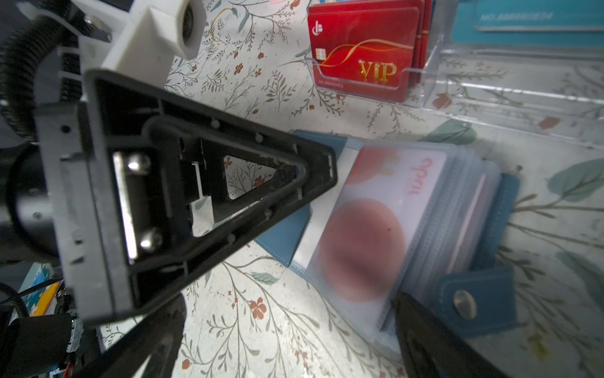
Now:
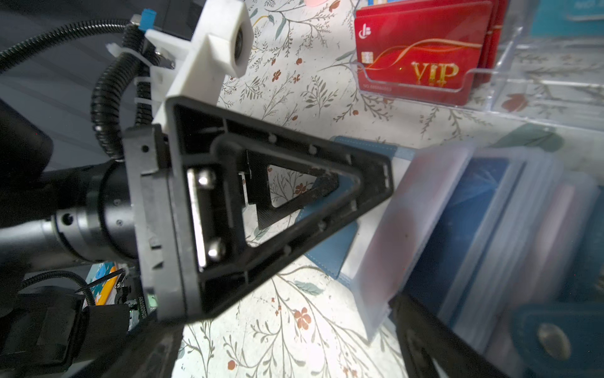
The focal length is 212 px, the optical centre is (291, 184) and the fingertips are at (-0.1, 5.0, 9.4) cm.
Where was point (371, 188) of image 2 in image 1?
[316, 177]
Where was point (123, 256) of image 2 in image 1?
[44, 255]
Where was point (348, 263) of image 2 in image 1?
[300, 251]
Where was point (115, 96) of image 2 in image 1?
[28, 66]
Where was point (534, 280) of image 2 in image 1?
[454, 257]
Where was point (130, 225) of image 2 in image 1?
[49, 218]
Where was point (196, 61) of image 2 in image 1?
[136, 36]
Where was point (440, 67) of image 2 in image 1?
[382, 66]
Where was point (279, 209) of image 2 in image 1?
[235, 201]
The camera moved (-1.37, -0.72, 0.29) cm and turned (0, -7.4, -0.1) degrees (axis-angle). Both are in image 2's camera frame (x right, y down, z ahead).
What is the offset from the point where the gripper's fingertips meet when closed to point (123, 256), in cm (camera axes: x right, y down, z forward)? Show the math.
Match in image 1: (44, 255)
Lens distortion: small
Without the rotation = (44, 255) rotated by (0, 7.4, 0.1) degrees = (100, 246)
Shift in x = 100 - 123 = -23 px
Pixels from centre = 100 - 291 = -191 px
Depth = (focal length × move right - pixels from centre × move ahead) / shift = (212 × (-1.37) - (-191) × 0.29) / (-23) = (-290.44 - (-55.39)) / (-23) = -235.05 / (-23) = 10.2 cm
Right of the camera ≈ -8.1 cm
Down from the camera ≈ 3.3 cm
From the fingertips = (right, down, depth) - fingertips = (-8.1, 3.3, 10.2) - (-0.1, 5.0, 9.4) = (-8.0, -1.7, 0.8) cm
Between the fingers? no
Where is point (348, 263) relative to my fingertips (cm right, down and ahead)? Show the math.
Match in image 1: (300, 251)
Lens distortion: small
Without the rotation = (300, 251) rotated by (0, 7.4, 0.1) degrees = (328, 252)
Shift in x = 328 - 348 = -20 px
Pixels from centre = 328 - 291 = 37 px
Depth = (focal length × move right - pixels from centre × move ahead) / shift = (212 × (-1.37) - 37 × 0.29) / (-20) = (-290.44 - 10.73) / (-20) = -301.17 / (-20) = 15.1 cm
Right of the camera ≈ 4.1 cm
Down from the camera ≈ 5.3 cm
From the fingertips = (right, down, depth) - fingertips = (4.1, 5.3, 15.1) - (-0.1, 5.0, 9.4) = (4.2, 0.3, 5.7) cm
Between the fingers? no
